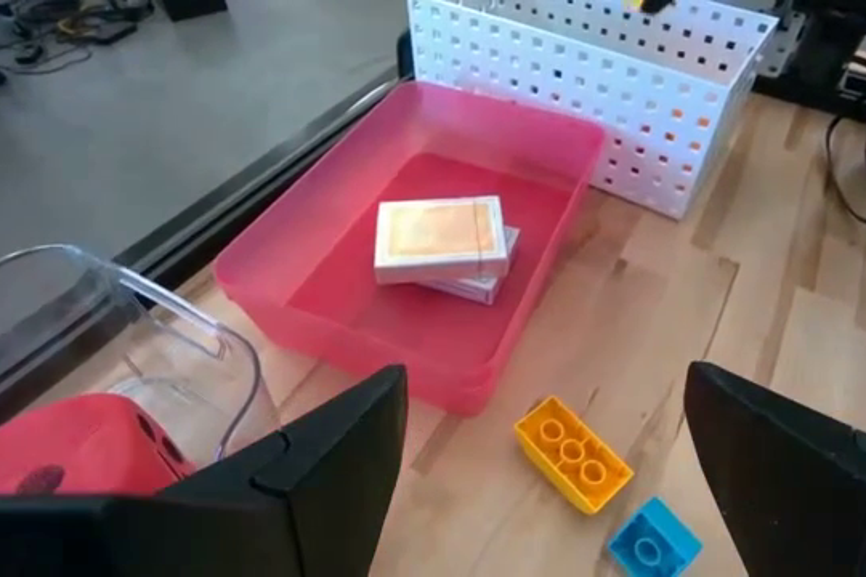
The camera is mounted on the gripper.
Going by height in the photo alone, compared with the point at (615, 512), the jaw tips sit higher.
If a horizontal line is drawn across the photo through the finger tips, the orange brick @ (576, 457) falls below it.
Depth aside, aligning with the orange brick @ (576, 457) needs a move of 0.031 m to the right and 0.132 m down.
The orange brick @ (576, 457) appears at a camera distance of 0.293 m.
